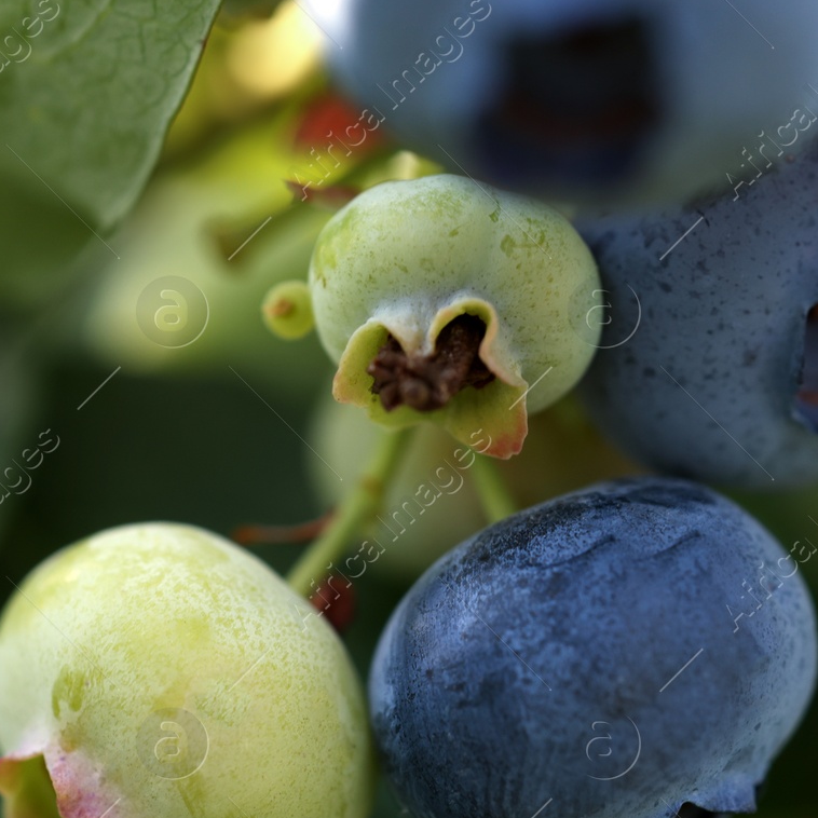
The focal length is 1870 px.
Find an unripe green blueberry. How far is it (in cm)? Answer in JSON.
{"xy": [175, 728], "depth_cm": 5.5}
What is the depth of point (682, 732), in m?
0.05
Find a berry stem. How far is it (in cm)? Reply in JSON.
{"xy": [351, 513], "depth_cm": 6.1}
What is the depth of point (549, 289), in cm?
5.3
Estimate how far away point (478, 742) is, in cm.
5.4
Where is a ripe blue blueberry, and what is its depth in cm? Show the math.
Position in the image: (596, 681)
Edges: (403, 799), (793, 564)
Size in pixels = sqrt((793 - 403)^2 + (799 - 564)^2) = 455 px
True size ≈ 1.3 cm
Distance = focal length * true size / size in pixels = 1870 * 1.3 / 455 = 5.3 cm
